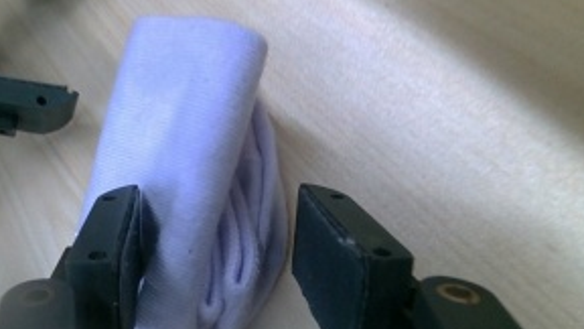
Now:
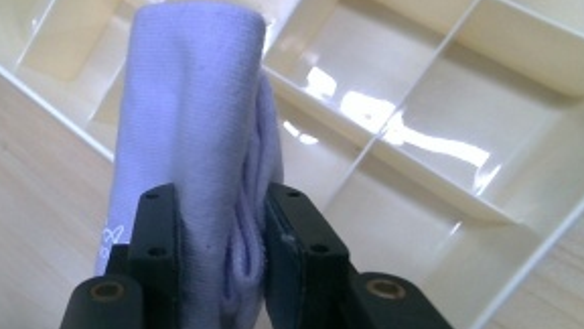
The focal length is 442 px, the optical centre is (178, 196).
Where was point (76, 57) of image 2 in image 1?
out of view
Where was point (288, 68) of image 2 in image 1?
out of view
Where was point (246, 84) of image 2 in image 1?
moved
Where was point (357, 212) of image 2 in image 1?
out of view
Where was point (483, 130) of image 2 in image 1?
out of view
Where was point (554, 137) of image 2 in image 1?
out of view
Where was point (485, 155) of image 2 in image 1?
out of view
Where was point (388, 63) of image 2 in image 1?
out of view
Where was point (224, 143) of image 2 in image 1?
moved
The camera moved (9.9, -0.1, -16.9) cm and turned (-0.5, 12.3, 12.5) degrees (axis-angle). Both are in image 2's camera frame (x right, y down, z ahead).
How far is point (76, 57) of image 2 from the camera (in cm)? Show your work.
In image 1: out of view, so can't triangulate
Estimated depth ≈ 26.7 cm
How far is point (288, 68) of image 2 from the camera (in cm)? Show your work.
In image 1: out of view, so can't triangulate
Estimated depth ≈ 22.5 cm
